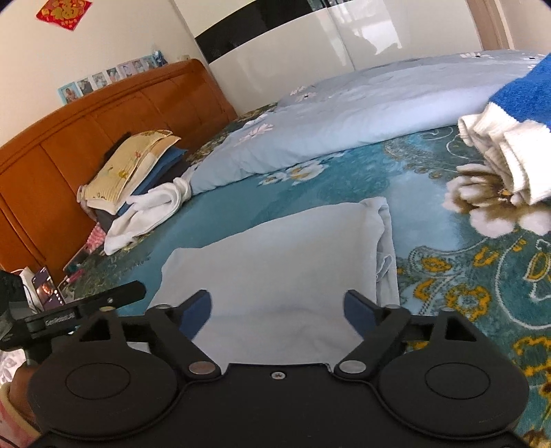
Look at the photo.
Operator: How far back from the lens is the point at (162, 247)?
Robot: About 52.9 cm from the camera.
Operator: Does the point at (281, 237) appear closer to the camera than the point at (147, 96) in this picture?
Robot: Yes
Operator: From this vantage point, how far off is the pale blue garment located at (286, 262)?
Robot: The camera is 26.1 cm from the pale blue garment located at (286, 262).
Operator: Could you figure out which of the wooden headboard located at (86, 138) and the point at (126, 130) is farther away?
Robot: It's the point at (126, 130).
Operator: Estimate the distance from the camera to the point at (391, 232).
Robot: Roughly 25.5 cm.
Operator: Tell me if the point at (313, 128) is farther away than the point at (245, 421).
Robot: Yes
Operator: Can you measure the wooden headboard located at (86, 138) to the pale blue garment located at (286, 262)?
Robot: It's about 111.5 cm.
